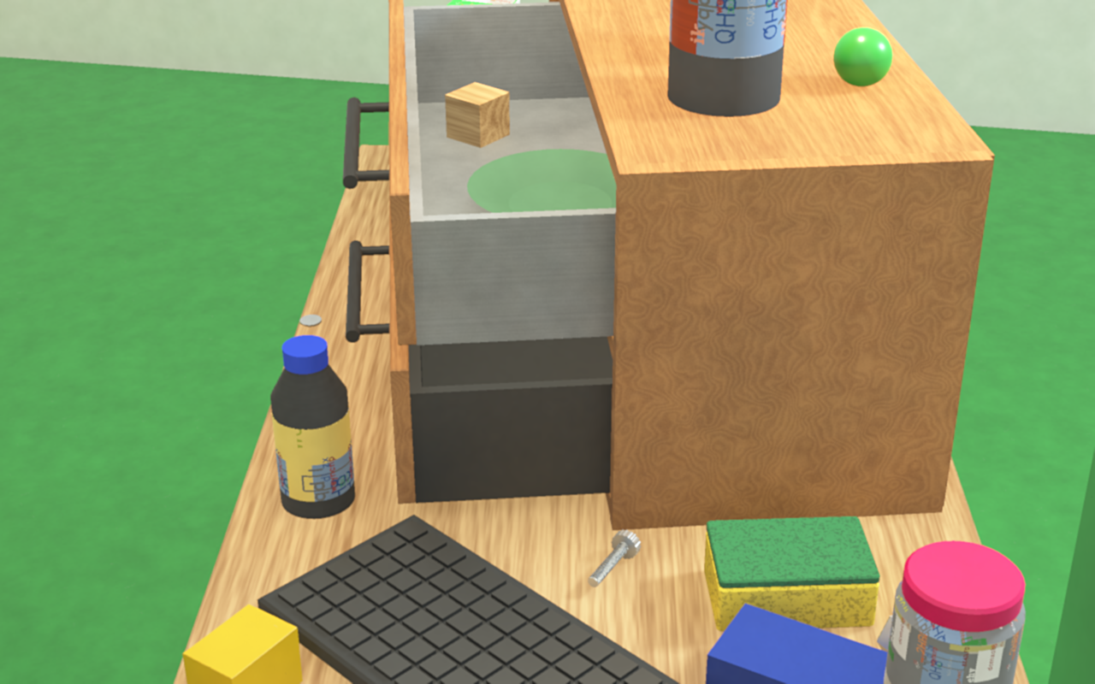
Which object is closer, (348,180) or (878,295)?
(878,295)

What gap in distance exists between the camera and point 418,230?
0.992 meters

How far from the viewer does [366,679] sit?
0.939 meters

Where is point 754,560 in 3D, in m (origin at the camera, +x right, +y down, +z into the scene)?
(0.129, 0.136, 0.993)

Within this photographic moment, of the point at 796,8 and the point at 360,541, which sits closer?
the point at 360,541

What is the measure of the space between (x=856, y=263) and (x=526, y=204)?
296 millimetres

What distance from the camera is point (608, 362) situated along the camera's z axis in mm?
1253

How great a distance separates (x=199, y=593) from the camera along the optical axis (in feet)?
8.005

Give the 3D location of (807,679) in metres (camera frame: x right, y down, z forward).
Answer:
(0.149, 0.193, 0.914)

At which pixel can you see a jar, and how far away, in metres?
(956, 617), 0.802 metres

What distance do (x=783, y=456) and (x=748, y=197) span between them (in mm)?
195

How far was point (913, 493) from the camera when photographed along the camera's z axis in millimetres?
1096

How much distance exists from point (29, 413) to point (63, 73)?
6.061 feet

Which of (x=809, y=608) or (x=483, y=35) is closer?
(x=809, y=608)

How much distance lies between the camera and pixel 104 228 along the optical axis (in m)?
3.578

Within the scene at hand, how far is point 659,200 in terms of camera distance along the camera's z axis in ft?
3.183

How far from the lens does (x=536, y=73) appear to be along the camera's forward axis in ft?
4.587

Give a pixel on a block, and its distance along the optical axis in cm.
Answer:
[246,651], 91.7 cm

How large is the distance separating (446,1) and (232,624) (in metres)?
3.460
